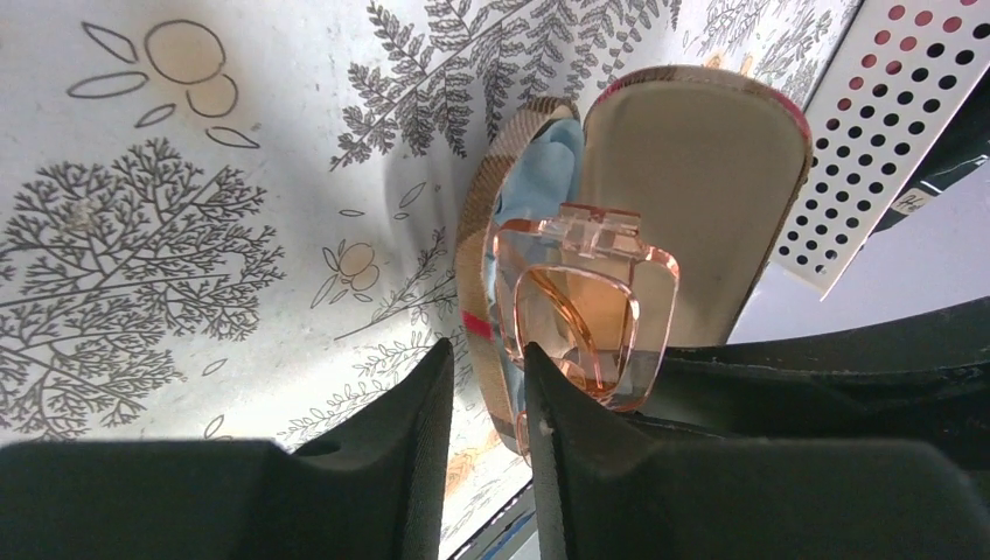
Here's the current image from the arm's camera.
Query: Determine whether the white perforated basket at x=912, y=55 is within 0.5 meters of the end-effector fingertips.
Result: Yes
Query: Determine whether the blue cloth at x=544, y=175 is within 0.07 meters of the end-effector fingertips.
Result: Yes
